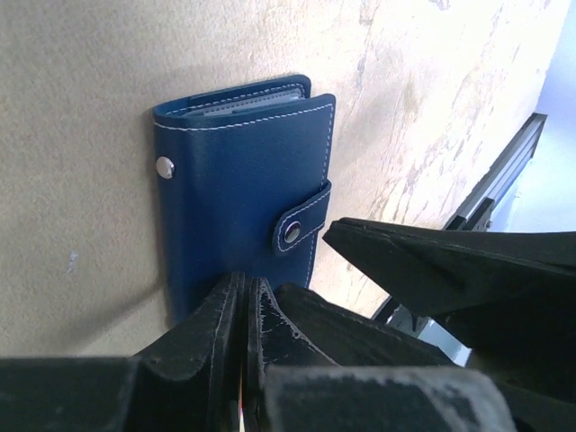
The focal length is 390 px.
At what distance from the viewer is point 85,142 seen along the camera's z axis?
100 millimetres

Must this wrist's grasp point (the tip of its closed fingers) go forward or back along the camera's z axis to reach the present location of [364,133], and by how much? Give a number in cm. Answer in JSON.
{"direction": "forward", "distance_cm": 6.7}

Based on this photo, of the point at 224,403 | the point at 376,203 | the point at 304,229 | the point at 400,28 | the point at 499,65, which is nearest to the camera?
the point at 224,403

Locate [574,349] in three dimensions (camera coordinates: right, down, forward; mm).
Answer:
(94, 44, 130)

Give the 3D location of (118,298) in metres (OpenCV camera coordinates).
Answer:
(-0.058, 0.028, 0.127)

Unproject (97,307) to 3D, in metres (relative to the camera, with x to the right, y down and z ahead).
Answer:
(-0.062, 0.030, 0.122)

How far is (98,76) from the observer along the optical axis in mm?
97

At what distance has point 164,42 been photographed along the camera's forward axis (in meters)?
0.11

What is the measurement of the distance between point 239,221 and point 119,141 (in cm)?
4.8

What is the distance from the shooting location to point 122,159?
0.11 m

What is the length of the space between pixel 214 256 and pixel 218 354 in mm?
61

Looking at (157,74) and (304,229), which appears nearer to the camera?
(157,74)

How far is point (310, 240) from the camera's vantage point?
17.5 cm

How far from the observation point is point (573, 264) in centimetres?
11.8

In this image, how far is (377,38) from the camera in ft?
0.62

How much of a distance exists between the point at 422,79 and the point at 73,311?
229 millimetres

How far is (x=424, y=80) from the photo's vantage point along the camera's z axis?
0.25 meters

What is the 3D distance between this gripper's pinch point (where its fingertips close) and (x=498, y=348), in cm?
10.3

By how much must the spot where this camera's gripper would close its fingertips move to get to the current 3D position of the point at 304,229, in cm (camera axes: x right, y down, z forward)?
(2.3, -2.0, 1.8)

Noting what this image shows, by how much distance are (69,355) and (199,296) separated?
46 mm

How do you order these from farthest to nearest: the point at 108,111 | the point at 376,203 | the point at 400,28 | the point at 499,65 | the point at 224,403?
the point at 499,65 > the point at 376,203 > the point at 400,28 > the point at 108,111 > the point at 224,403

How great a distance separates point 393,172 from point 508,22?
0.18 metres

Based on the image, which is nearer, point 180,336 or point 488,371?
point 180,336

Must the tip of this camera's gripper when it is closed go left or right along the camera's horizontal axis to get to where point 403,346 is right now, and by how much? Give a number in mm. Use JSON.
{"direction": "right", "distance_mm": 49}

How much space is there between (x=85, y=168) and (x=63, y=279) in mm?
34

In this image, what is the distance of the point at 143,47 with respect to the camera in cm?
10.3

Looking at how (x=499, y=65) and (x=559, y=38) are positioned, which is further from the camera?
(x=559, y=38)
